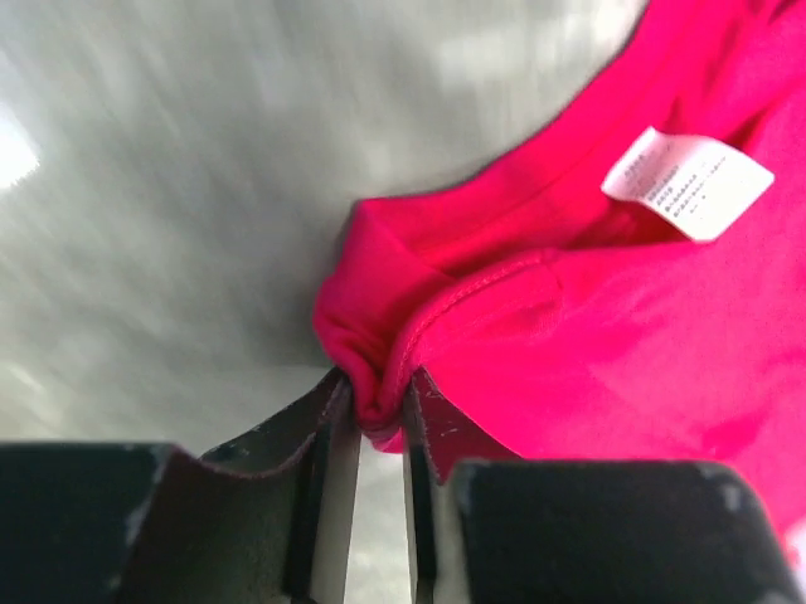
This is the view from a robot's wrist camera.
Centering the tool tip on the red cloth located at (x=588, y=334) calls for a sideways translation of 3 inches to the right.
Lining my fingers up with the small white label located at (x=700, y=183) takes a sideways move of 4 inches to the right.
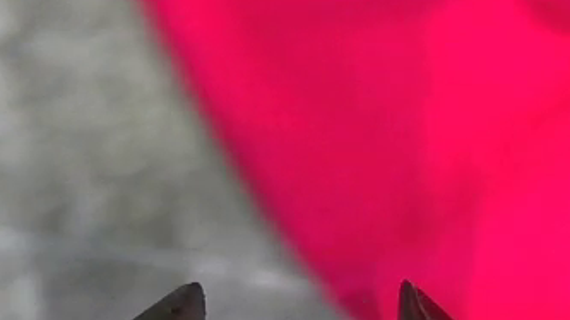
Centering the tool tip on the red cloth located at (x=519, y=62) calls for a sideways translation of 2 inches to the right.
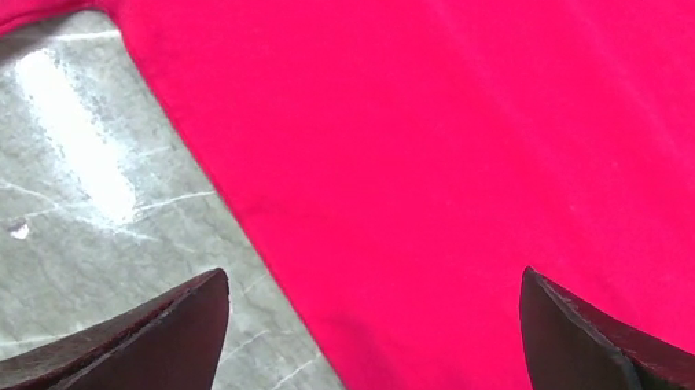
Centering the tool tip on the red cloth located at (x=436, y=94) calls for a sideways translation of 1 inch to the right.
